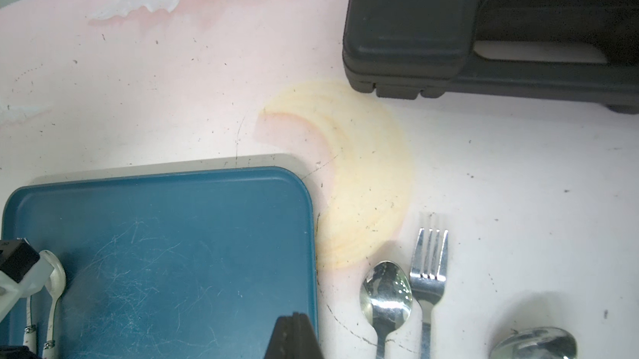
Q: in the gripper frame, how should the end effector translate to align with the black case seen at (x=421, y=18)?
The end effector points straight at the black case seen at (x=421, y=18) after shifting 7.2 centimetres right and 10.1 centimetres up.
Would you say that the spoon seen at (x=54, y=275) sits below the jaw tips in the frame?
No.
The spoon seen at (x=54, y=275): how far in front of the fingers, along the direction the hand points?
To be level with the spoon seen at (x=54, y=275), the gripper must still advance 14.3 centimetres.
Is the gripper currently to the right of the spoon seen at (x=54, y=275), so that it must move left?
yes
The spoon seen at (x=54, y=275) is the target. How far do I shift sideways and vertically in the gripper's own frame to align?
To line the gripper up with the spoon seen at (x=54, y=275) in its own frame, it should move 25.9 centimetres left and 12.0 centimetres down.
